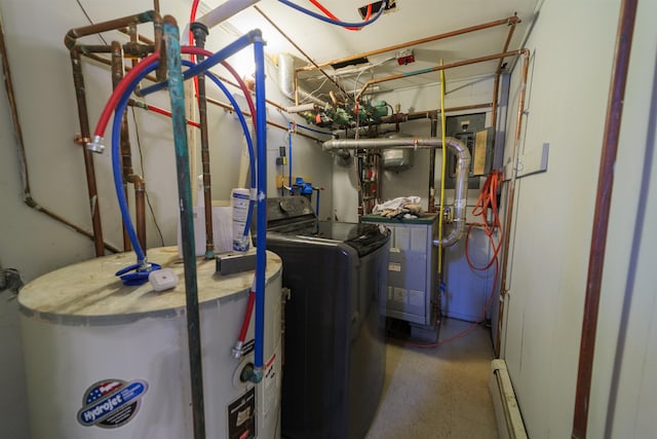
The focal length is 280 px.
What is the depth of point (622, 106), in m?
0.815
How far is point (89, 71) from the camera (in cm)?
117.9
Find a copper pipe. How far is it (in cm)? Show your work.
Pixel: (510, 196)
Endpoints: (498, 354), (526, 51)
Size in the image = sqrt((526 - 498)^2 + (354 - 51)^2) = 304 px
True size ≈ 202.3 cm
Distance = focal length * true size / size in the image = 280 * 202.3 / 304 = 186.3 cm
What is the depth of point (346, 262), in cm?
118.3
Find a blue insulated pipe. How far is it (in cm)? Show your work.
Pixel: (262, 203)
Endpoints: (259, 33), (259, 375)
Size in the image = 375 - 33 = 342 px
True size ≈ 102.3 cm
Distance = focal length * true size / size in the image = 280 * 102.3 / 342 = 83.8 cm
